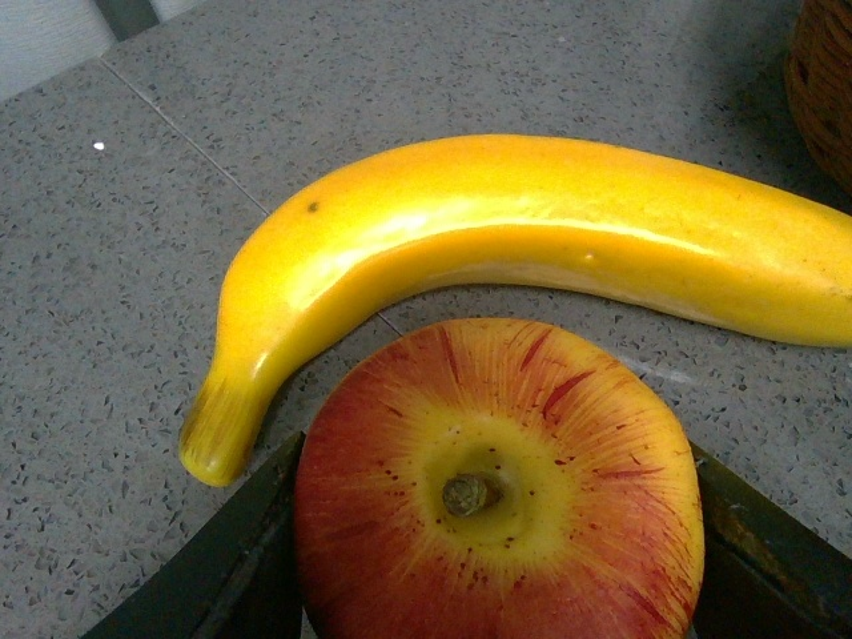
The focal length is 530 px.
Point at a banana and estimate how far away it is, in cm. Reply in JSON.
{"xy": [687, 240], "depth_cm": 13.1}
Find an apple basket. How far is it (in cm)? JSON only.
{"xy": [818, 69], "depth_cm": 16.6}
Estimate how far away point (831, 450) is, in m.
0.140
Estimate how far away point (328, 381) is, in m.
0.151
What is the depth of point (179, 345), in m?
0.157
